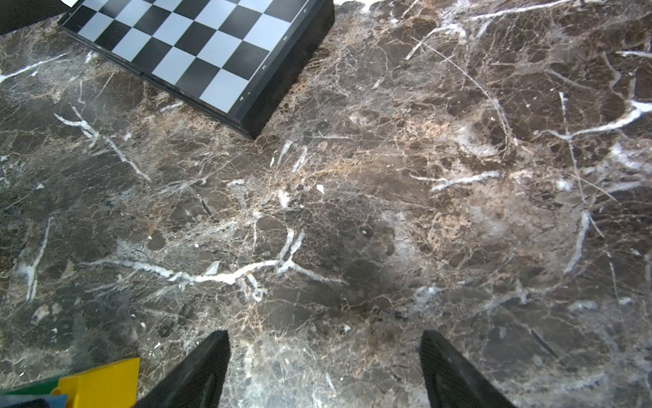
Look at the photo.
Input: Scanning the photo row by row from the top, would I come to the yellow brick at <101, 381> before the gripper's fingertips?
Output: no
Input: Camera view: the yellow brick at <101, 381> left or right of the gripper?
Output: left
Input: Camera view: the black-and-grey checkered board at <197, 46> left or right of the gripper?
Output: left
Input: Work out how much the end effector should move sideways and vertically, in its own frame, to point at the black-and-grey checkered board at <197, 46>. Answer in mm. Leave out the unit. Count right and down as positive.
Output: -118, -119
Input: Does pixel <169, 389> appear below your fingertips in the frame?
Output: yes
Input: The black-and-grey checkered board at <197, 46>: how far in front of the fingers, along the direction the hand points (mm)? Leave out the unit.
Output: 188
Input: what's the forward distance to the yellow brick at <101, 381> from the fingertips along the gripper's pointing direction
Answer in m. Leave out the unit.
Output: 0.020
